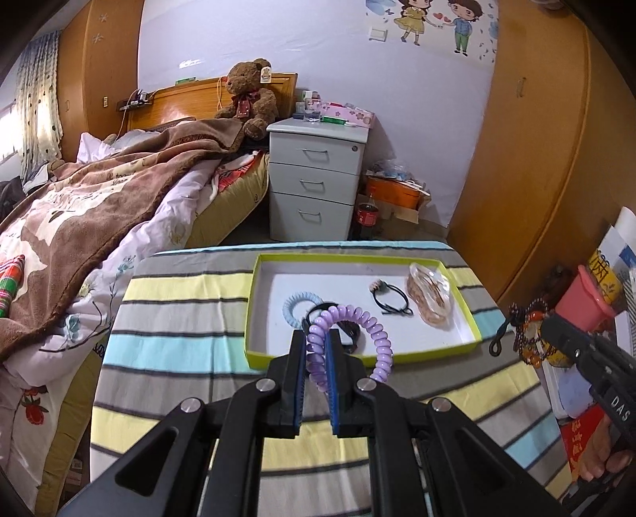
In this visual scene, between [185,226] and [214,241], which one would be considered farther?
[214,241]

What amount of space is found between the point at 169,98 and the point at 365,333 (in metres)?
1.905

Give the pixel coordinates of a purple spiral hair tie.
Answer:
[350, 318]

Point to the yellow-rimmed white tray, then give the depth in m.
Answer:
(357, 290), 0.333 m

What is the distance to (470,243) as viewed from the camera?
1.026m

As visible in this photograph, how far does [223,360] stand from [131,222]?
0.514 m

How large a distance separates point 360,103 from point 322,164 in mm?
565

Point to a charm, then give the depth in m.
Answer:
(392, 298), 0.327 m

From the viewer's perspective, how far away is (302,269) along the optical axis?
13.41 inches

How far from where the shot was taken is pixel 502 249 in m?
0.715

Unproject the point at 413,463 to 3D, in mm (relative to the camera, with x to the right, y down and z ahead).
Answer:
(25, 47, 43)

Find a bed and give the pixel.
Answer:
[99,219]

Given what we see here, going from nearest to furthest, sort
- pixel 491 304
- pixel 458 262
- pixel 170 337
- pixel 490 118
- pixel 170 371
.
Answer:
pixel 170 371, pixel 170 337, pixel 491 304, pixel 458 262, pixel 490 118

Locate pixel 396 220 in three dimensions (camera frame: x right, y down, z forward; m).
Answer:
(0.433, -0.280, 1.213)

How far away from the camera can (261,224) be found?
129.0 centimetres

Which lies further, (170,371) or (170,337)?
(170,337)

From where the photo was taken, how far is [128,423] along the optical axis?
16.0cm

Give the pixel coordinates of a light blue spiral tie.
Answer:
[293, 301]

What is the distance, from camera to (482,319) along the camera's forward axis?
31.0 cm

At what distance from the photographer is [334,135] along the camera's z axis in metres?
0.829

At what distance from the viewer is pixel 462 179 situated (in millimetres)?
1194

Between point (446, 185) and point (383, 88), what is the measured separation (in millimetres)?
676

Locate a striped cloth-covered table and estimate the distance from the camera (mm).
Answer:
(179, 338), 248 mm
